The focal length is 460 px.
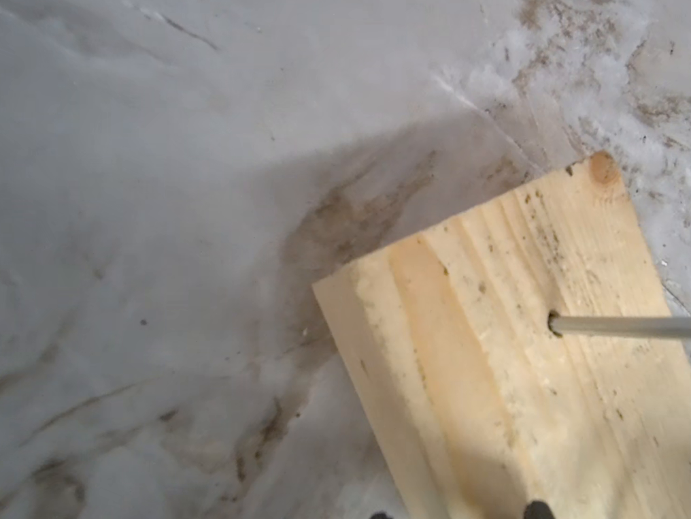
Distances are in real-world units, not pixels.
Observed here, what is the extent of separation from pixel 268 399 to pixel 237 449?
12 mm

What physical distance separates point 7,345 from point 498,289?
10.1cm

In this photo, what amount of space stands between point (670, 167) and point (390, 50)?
122 mm

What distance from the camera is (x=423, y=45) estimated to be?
14.2 cm

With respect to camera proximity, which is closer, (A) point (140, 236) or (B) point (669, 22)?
(A) point (140, 236)

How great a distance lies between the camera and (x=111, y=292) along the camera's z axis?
0.374 feet

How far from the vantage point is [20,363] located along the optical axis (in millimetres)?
109

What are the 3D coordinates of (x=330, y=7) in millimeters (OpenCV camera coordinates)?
(-3, -66, 136)

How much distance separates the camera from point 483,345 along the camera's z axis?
0.300 ft

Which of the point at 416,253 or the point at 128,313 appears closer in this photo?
the point at 416,253

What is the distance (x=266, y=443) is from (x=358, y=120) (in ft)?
0.273

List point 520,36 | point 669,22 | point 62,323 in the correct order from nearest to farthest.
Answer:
point 62,323 → point 520,36 → point 669,22

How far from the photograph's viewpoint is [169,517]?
0.110m

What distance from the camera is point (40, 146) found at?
11.5 cm

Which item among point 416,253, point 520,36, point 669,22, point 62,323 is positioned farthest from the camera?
point 669,22

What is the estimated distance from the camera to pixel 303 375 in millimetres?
120

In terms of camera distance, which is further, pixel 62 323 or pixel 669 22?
pixel 669 22

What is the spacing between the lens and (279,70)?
129mm

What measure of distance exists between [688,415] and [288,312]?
0.352ft

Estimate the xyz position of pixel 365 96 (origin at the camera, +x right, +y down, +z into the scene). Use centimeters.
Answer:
(0.7, -4.3, 13.5)

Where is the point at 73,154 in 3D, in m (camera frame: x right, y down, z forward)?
(-0.057, -0.021, 0.116)

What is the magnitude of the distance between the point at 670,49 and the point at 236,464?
0.214 metres

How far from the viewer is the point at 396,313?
8.8 cm
